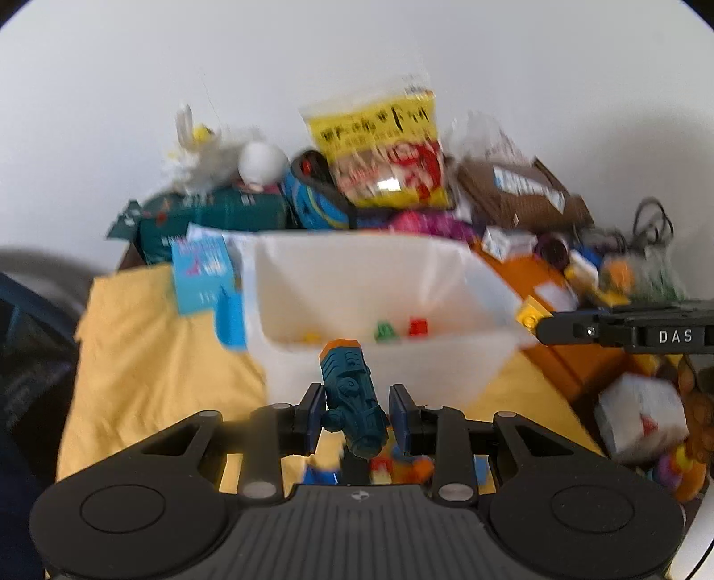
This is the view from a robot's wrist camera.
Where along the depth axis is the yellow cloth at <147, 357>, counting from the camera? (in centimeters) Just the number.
33.2
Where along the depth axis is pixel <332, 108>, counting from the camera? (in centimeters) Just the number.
58.6
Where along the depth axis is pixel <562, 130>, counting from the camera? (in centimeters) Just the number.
61.7
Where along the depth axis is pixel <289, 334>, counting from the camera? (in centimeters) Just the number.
40.8
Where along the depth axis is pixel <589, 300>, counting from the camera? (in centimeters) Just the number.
39.2
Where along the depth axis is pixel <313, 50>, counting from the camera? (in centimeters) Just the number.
50.3
